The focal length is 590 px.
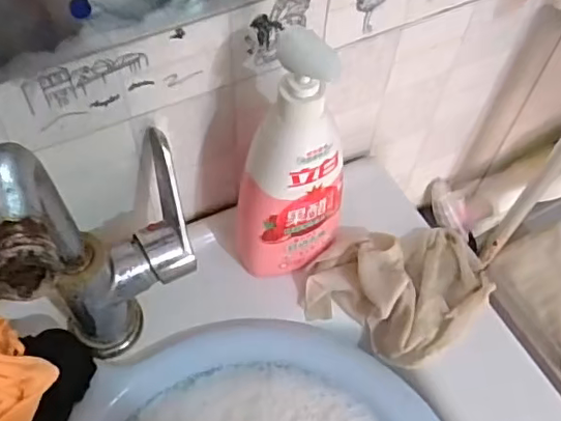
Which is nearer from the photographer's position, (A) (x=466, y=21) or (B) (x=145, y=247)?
(B) (x=145, y=247)

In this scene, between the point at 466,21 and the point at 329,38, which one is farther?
the point at 466,21

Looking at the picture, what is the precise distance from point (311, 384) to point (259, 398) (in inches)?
1.65

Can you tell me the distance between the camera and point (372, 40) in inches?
17.82

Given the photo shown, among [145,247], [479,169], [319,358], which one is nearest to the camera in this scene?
[145,247]

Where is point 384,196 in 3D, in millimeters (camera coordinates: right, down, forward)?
(100, -13, 563)

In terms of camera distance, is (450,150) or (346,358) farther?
(450,150)

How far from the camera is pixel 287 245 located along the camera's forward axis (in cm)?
46.2

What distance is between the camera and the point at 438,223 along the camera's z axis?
741mm

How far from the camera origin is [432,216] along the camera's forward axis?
75.3cm

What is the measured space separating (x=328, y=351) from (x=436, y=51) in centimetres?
27.2

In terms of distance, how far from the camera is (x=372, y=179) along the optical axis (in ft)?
1.862

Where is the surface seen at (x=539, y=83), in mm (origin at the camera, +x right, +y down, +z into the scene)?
(291, -142, 658)

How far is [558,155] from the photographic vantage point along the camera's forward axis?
588 mm

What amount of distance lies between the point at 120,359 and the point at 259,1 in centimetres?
28.3

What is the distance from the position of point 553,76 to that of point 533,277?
0.851 feet

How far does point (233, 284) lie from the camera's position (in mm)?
494

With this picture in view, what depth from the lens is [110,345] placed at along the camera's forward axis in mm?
455

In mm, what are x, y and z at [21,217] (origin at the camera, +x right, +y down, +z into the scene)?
(-100, 3, 226)

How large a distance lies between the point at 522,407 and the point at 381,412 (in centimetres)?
11.9

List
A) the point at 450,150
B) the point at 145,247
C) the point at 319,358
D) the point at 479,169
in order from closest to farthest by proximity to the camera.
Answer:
1. the point at 145,247
2. the point at 319,358
3. the point at 450,150
4. the point at 479,169

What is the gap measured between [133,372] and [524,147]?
1.880 feet

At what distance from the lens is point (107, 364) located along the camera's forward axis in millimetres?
449
